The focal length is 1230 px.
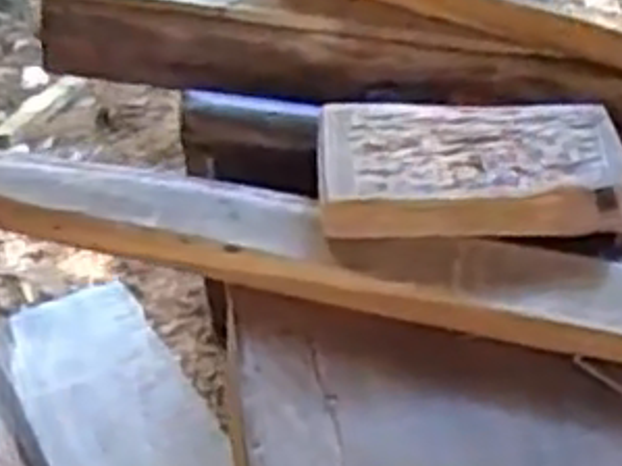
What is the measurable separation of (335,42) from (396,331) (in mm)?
155

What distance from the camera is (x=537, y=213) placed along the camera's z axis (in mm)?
538

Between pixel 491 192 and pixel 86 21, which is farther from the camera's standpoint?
pixel 86 21

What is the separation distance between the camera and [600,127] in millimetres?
557

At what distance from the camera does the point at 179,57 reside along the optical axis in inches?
24.40

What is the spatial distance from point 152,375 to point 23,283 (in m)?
0.337

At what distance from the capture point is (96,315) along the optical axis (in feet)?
4.717

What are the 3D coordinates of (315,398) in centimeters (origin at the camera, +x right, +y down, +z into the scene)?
(0.2, 7.0, 52.9)

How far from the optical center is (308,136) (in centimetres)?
58.4

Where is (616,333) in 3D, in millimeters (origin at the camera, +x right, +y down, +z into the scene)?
(132, 43, 531)

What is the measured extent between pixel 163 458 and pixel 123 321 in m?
0.200

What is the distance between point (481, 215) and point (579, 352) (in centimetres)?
7.4

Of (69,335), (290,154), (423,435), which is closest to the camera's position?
(423,435)

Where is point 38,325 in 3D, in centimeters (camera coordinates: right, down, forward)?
(-31.7, 10.7, 144.9)

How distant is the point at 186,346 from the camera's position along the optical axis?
1.500m

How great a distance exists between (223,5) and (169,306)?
96.6 centimetres

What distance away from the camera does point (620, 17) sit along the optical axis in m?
0.592

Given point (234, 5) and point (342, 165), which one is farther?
point (234, 5)

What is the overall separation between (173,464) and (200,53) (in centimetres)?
74.8

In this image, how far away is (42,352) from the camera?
1.409m

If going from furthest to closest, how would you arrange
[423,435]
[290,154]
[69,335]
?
[69,335]
[290,154]
[423,435]

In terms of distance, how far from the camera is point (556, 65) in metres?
0.603

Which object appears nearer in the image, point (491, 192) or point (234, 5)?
point (491, 192)
